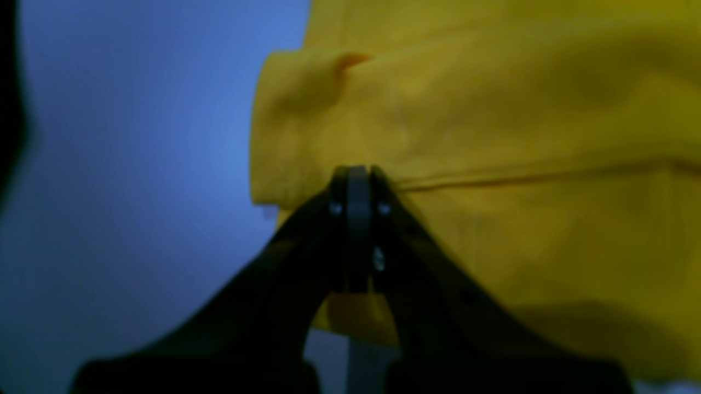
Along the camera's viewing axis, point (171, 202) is 173 mm out.
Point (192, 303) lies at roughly 159 mm from the camera.
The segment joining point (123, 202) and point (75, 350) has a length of 112 mm.
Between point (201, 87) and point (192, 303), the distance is 122 mm.
